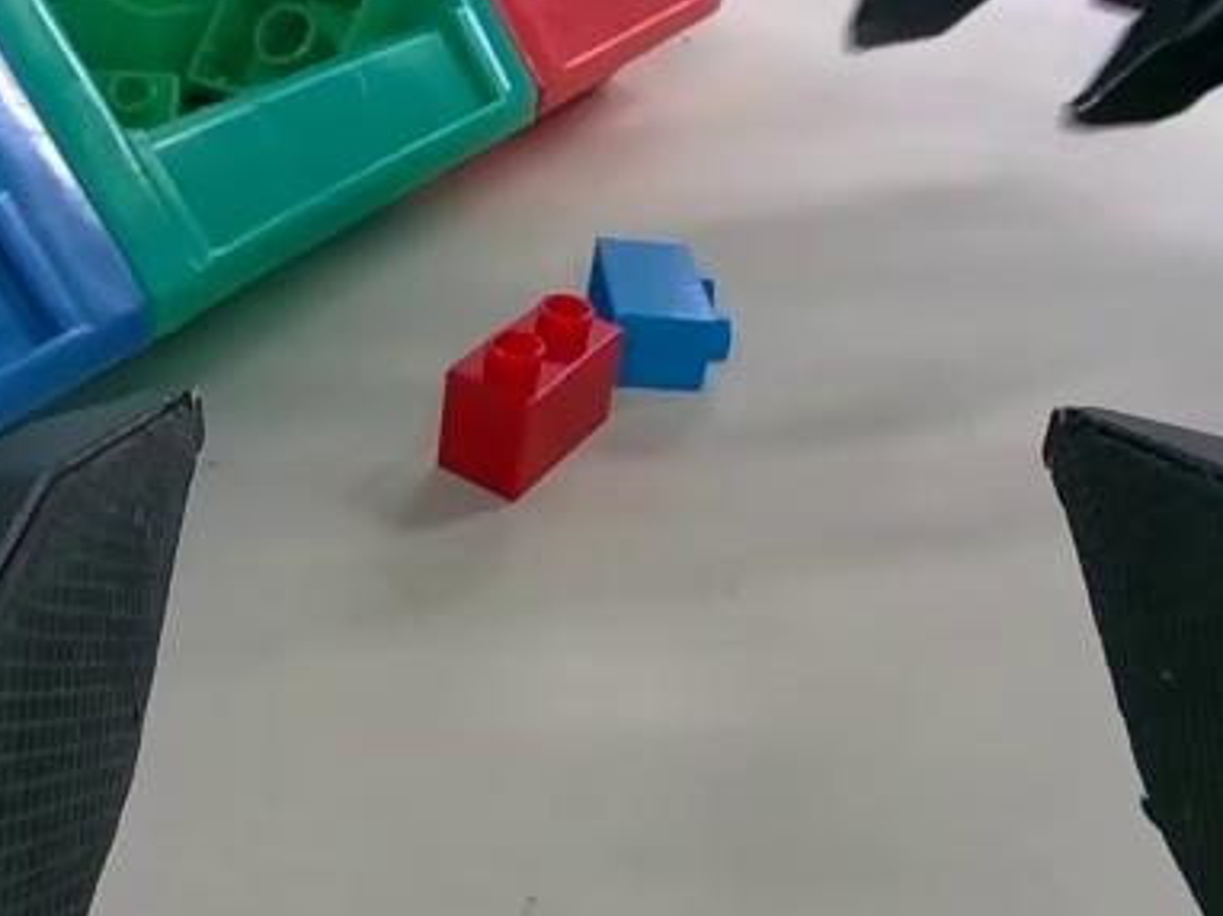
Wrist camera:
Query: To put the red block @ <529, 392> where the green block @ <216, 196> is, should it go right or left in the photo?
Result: left
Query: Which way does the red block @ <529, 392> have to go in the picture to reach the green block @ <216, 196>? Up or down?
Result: up
